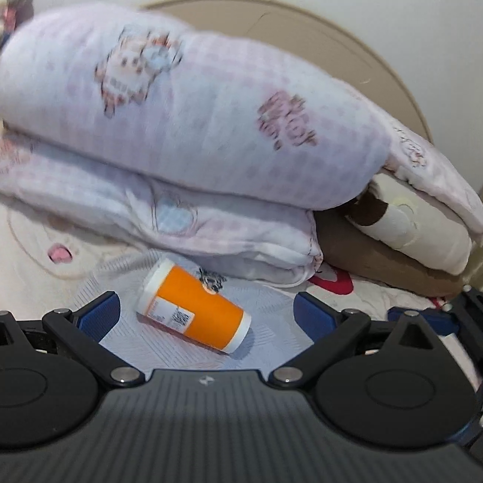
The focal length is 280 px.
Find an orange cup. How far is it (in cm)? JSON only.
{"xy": [196, 307], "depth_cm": 31.1}
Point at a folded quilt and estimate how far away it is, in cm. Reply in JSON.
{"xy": [172, 149], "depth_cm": 34.4}
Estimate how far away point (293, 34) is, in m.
0.648
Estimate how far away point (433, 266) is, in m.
0.563
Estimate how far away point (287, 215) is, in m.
0.433
